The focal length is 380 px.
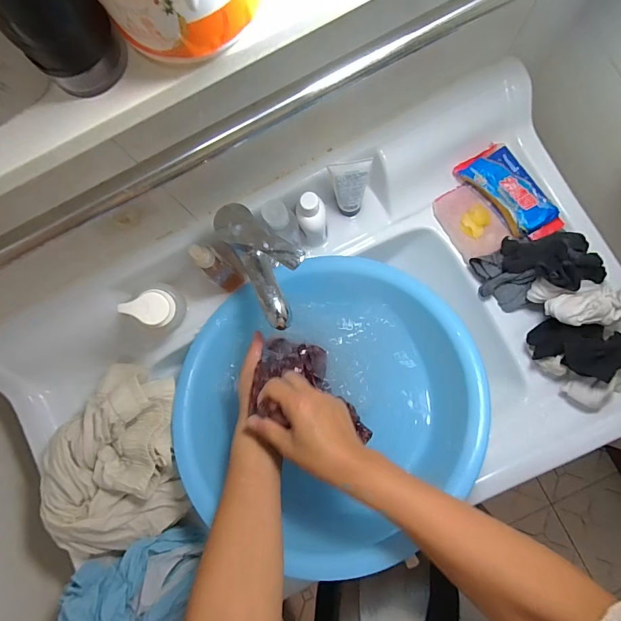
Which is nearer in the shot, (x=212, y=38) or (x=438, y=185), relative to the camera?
(x=212, y=38)

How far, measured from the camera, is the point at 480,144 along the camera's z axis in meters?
0.52

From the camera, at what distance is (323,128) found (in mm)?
478

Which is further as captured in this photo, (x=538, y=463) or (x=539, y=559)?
(x=538, y=463)

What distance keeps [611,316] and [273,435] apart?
406 mm

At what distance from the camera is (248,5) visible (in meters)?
0.16

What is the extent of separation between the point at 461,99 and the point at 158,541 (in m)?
0.69

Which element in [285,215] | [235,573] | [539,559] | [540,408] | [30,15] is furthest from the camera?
[540,408]

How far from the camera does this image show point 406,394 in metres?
0.53

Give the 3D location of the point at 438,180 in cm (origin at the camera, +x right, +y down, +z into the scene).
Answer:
(17.9, -18.2, 53.7)

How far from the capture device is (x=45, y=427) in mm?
537

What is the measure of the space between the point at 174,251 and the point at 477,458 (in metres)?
0.44

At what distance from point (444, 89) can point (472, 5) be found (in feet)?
0.81

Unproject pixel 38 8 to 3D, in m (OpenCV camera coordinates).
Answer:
(-0.099, -0.110, 0.139)

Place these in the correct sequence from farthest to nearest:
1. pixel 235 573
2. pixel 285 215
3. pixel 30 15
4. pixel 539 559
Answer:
pixel 285 215 > pixel 235 573 > pixel 539 559 > pixel 30 15

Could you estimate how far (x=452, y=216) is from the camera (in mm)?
537

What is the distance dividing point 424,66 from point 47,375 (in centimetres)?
63.9

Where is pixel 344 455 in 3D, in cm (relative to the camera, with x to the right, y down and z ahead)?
(3.1, 13.2, 34.7)

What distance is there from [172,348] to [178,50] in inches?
18.40

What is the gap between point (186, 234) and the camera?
0.51 metres

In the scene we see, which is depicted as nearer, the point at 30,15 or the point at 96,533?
the point at 30,15

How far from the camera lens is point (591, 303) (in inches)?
16.99

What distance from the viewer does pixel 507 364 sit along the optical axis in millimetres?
535
